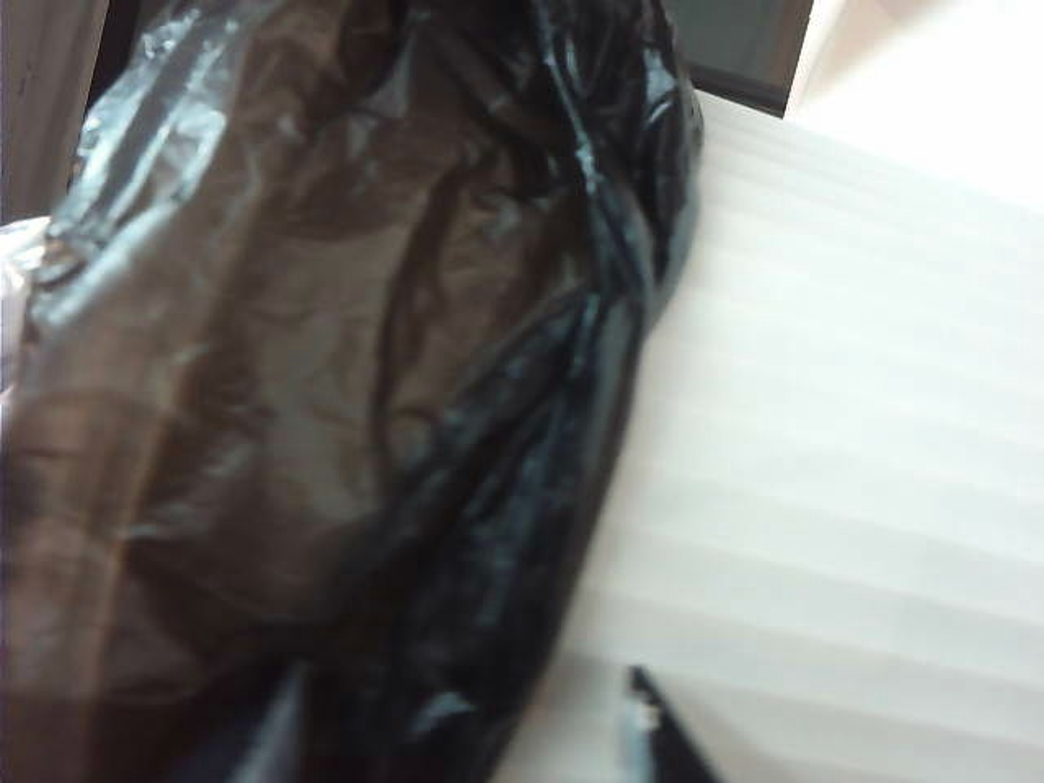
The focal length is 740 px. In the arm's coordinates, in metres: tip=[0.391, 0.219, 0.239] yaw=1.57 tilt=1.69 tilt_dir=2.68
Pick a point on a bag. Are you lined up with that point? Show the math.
Bag: pixel (328, 410)
Spot straight below the gripper: (556, 704)
Gap right in the picture ≈ 0.031 m (measured parallel to the ground, though from here the point appears left of the landing spot)
Gap up in the picture ≈ -0.015 m (measured parallel to the ground, though from here the point appears above the landing spot)
Picture right, in the arm's axes = (cos(yaw), sin(yaw)) = (cos(1.57), sin(1.57)) = (0.001, 1.000)
Picture up, in the arm's axes = (-sin(yaw), cos(yaw)) = (-1.000, 0.001)
Move = gap right × picture right + gap up × picture up = 0.031 × (0.001, 1.000) + (-0.015) × (-1.000, 0.001) = (0.015, 0.031) m
New position = tip + move = (0.391, 0.219) + (0.015, 0.031) = (0.406, 0.250) m
Distance to move = √(0.015² + 0.031²) = 0.034 m
Lined up (within 0.02 m)? 0.034 ≥ 0.02, so no
